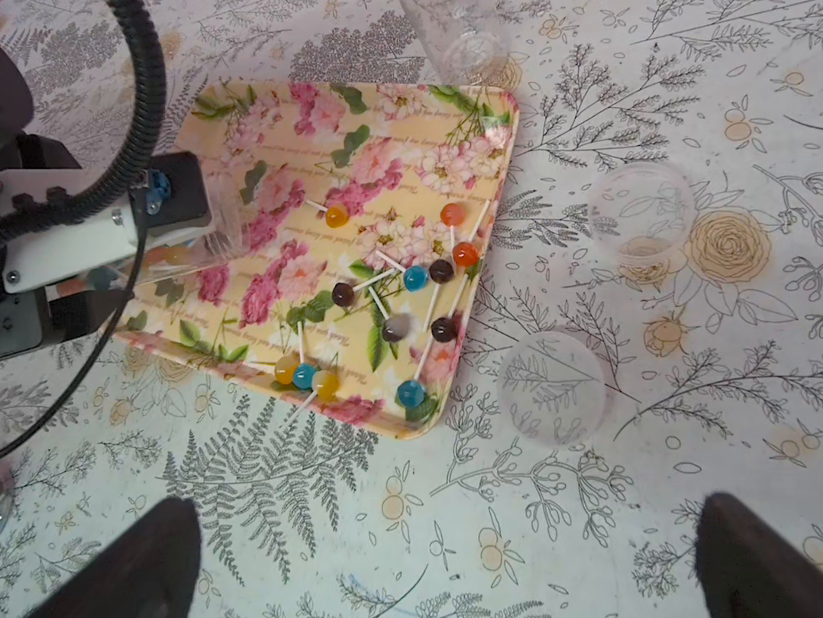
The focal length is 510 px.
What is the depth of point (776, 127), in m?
0.286
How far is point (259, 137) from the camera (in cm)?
42.5
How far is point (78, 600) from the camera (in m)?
0.070
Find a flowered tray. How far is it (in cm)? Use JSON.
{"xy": [378, 149], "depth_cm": 37.5}
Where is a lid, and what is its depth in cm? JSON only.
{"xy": [551, 378], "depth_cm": 27.7}
